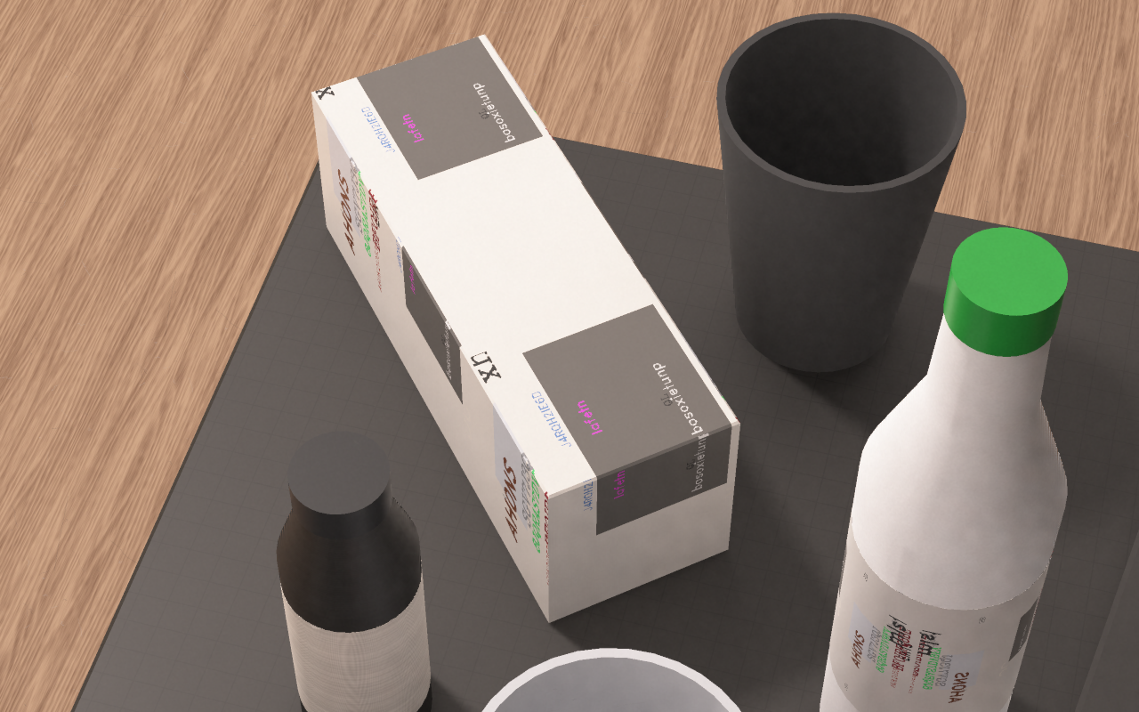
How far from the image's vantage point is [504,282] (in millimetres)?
830

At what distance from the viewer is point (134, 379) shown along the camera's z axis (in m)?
1.75

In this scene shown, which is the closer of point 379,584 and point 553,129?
point 379,584

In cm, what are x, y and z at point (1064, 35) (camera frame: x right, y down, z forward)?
(40.1, -26.0, 197.1)

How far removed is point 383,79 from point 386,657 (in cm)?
23.6

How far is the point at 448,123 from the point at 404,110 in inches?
0.69

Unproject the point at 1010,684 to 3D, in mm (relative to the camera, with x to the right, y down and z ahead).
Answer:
(138, 103, 760)

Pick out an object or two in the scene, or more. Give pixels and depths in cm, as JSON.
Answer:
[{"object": "bottle", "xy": [957, 500], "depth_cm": 67.4}]

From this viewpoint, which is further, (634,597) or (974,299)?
(634,597)

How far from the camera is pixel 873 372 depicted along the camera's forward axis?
90.3 cm

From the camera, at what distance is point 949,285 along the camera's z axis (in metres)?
0.64

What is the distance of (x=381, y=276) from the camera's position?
2.908 feet

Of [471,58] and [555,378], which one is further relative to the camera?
[471,58]

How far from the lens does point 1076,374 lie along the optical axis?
2.960 ft

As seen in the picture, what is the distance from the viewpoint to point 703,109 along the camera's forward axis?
1918 mm

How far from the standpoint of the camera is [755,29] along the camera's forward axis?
77.70 inches

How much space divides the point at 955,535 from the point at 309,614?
198 mm

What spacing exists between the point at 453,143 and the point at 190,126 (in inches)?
42.14
